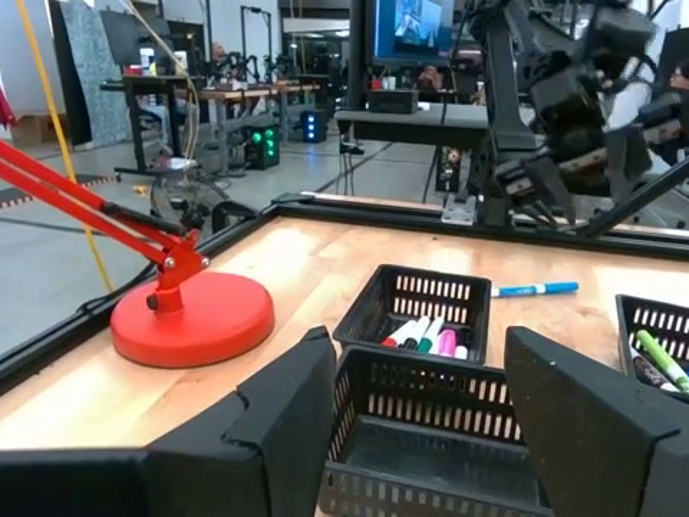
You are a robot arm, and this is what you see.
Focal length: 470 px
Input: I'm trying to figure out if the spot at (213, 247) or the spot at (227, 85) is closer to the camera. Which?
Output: spot at (213, 247)
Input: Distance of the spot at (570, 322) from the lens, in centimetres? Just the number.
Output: 47.2
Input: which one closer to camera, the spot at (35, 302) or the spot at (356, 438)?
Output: spot at (356, 438)
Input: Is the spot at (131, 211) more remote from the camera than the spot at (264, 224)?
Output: no
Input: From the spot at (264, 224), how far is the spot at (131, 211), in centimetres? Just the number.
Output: 38.9
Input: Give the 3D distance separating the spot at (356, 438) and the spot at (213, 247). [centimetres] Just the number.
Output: 38.5
